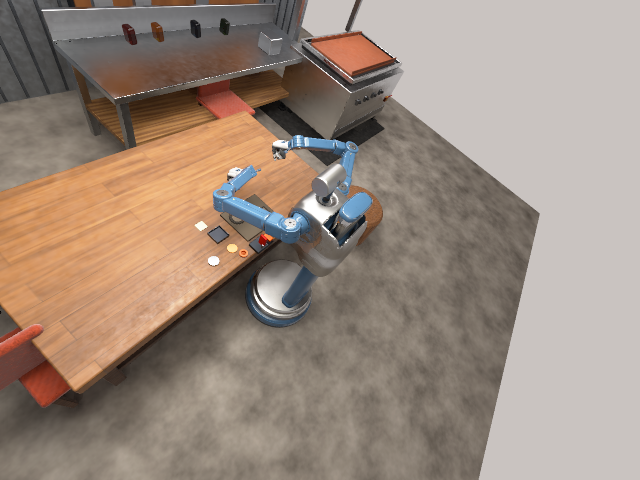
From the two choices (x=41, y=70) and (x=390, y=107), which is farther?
(x=390, y=107)

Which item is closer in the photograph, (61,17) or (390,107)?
(61,17)

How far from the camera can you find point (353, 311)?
2976mm

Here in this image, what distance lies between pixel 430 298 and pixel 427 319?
0.959ft

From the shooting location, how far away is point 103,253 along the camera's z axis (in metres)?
1.70

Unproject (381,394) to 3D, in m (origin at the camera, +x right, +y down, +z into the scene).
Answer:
(0.564, 1.416, 2.615)

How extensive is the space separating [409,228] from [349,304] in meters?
1.60

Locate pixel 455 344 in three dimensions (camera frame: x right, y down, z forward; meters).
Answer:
(1.521, 1.173, 3.203)

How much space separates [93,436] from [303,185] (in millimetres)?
2316

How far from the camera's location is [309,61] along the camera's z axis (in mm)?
3624

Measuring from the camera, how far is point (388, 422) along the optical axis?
2.50m

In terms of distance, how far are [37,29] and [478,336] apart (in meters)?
5.55

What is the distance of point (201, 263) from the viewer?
1.88m

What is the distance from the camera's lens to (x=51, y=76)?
3.01m

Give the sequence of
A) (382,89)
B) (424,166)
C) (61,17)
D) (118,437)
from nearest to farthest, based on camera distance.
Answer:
(118,437) → (61,17) → (382,89) → (424,166)

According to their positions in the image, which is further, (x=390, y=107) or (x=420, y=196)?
(x=390, y=107)

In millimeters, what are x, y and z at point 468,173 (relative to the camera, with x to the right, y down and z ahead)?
(2831, -1268, 5438)

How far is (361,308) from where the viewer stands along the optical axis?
9.936 ft

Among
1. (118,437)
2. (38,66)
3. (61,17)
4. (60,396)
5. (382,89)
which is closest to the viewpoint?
(60,396)

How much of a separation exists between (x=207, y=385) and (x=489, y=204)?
5.16m

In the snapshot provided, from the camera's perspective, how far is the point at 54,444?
175.4cm

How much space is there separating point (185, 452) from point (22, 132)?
3275mm

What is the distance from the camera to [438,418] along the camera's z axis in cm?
268.0
